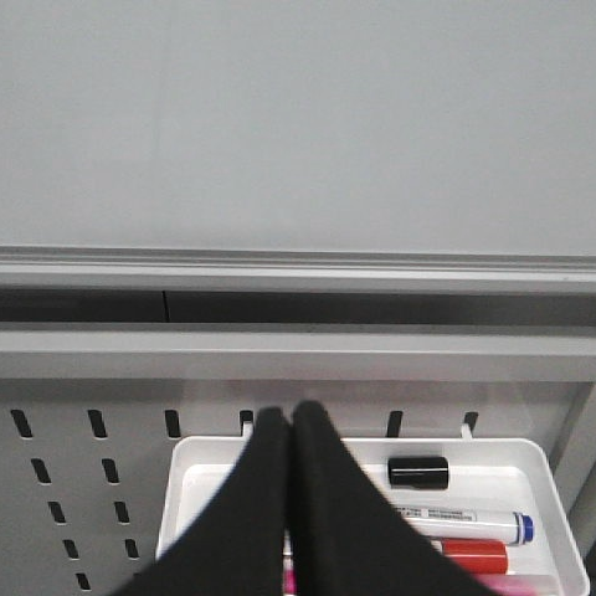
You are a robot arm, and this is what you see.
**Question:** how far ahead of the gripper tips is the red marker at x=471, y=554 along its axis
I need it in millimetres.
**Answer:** around 141 millimetres

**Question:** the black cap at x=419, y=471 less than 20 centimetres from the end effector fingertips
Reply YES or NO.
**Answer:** NO

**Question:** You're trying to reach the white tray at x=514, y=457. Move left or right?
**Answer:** right

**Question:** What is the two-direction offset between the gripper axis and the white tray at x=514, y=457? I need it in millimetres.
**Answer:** right: 125 millimetres, down: 140 millimetres

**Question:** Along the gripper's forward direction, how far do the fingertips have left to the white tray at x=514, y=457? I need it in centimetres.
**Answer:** around 18.7 centimetres

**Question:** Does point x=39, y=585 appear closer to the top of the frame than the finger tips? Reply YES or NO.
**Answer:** NO

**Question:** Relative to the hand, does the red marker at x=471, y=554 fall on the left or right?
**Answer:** right

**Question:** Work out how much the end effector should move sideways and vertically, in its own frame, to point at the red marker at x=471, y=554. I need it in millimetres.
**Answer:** right: 90 millimetres, down: 164 millimetres

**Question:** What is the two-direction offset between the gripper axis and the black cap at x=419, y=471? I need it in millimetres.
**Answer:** right: 71 millimetres, down: 145 millimetres

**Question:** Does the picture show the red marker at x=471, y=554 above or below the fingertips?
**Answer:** below

